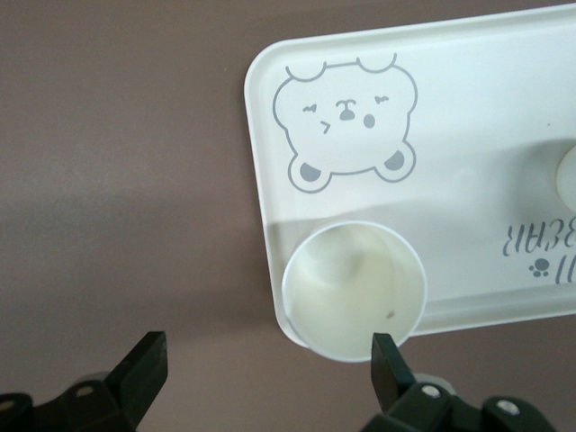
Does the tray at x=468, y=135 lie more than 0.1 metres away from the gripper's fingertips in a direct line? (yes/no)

Yes

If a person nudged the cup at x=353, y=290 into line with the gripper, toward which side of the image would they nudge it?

left

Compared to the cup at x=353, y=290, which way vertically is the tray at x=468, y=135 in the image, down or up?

up

